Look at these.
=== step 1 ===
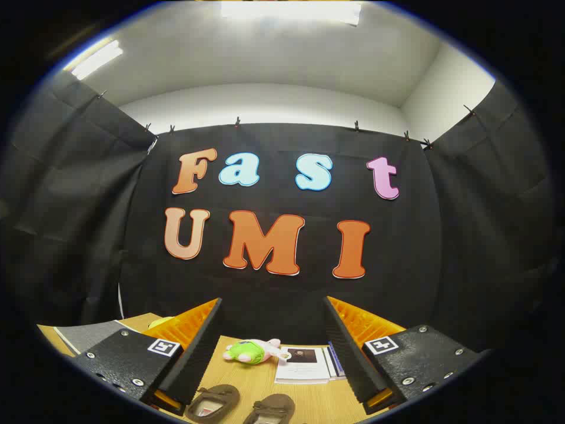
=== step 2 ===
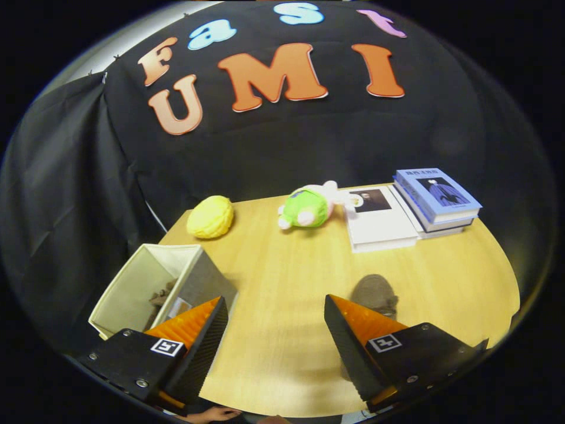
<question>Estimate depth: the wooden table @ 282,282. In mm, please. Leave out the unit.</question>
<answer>392</answer>
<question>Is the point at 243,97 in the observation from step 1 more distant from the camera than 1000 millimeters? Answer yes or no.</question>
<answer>yes</answer>
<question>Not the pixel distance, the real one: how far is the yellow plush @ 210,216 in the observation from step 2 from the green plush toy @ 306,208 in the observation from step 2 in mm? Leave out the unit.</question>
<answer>292</answer>
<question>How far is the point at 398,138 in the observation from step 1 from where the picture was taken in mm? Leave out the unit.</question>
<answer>1124</answer>
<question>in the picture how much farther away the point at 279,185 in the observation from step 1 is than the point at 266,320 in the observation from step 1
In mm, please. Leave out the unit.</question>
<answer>252</answer>
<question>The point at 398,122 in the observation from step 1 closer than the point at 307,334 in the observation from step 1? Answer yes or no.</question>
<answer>no</answer>
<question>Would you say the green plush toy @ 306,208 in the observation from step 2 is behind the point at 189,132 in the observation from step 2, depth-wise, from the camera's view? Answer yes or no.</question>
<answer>no</answer>
